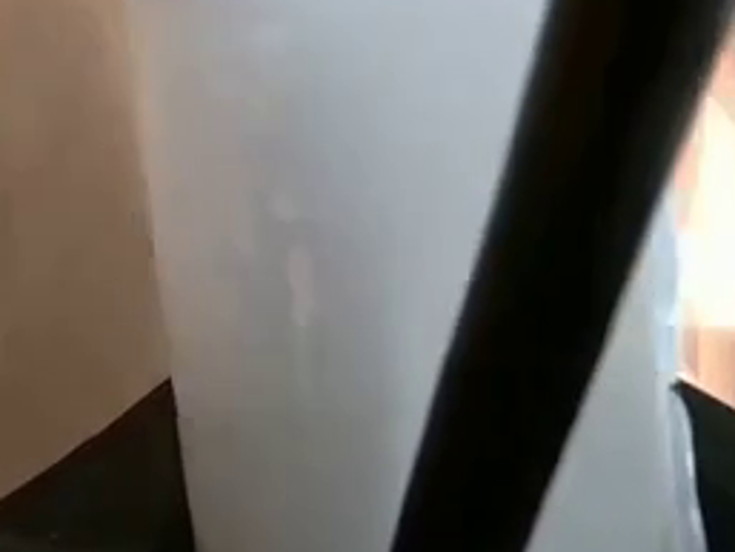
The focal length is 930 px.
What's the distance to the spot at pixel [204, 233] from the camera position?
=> 6.7cm
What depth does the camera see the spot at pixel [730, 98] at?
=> 34.3cm
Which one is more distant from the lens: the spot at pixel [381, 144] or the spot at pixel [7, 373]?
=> the spot at pixel [7, 373]
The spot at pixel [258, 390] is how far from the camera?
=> 6.8cm
